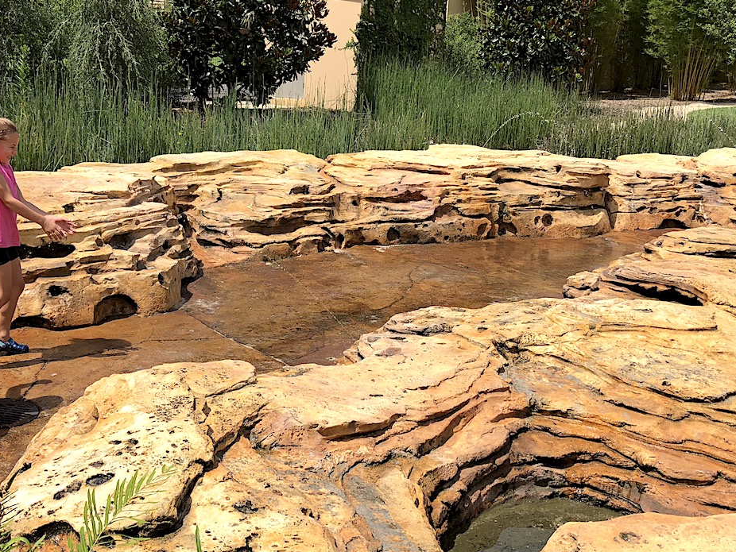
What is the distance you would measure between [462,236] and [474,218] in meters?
0.25

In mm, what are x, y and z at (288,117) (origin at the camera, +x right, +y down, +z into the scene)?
(-977, -1948, 9310)

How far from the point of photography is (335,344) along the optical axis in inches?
187

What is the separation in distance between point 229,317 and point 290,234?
6.04ft

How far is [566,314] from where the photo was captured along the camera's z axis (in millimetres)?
4171

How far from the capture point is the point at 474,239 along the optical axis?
26.1 ft

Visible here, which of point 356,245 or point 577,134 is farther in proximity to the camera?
point 577,134

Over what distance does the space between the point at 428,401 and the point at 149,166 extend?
4.61 meters

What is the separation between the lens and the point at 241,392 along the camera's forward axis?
304 cm

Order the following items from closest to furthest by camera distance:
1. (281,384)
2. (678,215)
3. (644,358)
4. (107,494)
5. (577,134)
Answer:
1. (107,494)
2. (281,384)
3. (644,358)
4. (678,215)
5. (577,134)

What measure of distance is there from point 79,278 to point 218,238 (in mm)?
1928

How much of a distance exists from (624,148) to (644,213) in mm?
2768

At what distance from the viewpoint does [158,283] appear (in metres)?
5.17

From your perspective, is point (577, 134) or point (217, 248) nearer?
point (217, 248)

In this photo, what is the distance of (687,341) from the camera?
3.93 meters

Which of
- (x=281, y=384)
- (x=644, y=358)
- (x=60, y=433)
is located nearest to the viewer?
(x=60, y=433)

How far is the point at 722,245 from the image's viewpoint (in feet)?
19.1

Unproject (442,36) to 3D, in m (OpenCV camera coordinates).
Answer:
(1.48, -4.81, 15.38)

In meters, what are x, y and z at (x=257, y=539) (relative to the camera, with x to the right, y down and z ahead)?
(-0.32, 0.75, 2.15)

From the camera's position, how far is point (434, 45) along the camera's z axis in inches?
591

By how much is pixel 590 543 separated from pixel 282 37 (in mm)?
8922

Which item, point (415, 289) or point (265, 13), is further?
point (265, 13)

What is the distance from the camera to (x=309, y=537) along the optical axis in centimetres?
220
